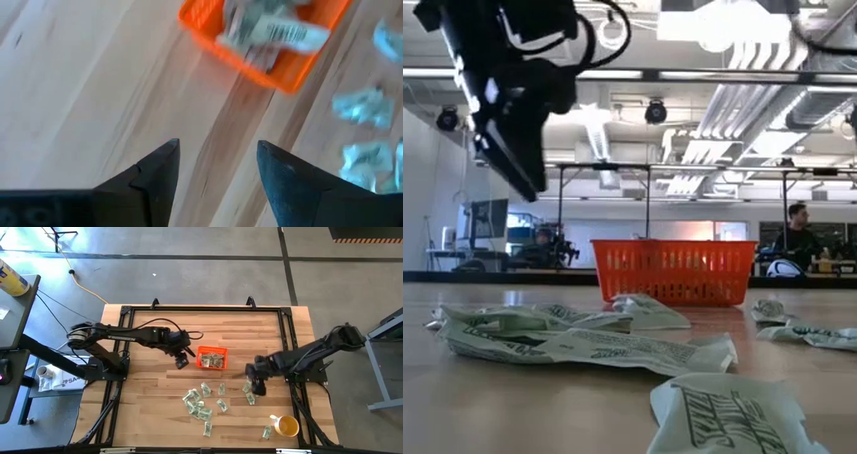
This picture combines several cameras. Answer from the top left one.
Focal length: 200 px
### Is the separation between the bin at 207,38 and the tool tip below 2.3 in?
No.

